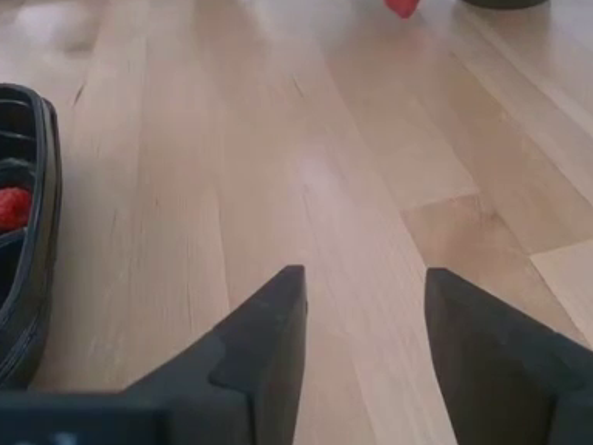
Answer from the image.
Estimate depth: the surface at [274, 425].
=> 71 mm
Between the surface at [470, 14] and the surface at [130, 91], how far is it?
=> 285 mm
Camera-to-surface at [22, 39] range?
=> 488 mm
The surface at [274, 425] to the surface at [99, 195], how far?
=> 260 mm
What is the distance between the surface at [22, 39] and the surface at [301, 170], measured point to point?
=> 359 mm
